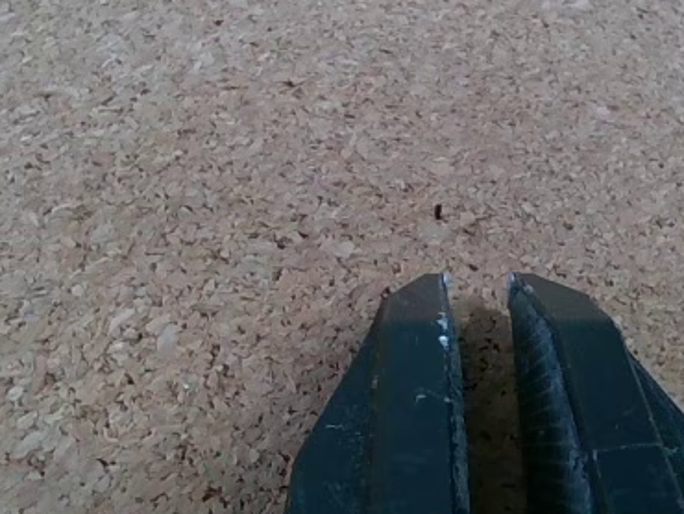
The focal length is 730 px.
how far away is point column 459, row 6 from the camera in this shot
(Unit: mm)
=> 153 mm
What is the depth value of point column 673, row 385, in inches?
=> 4.0 in
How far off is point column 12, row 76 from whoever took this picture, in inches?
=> 5.1 in
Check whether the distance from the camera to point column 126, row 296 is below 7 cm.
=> no
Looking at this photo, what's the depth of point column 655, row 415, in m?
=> 0.070 m
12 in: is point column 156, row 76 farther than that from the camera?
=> no
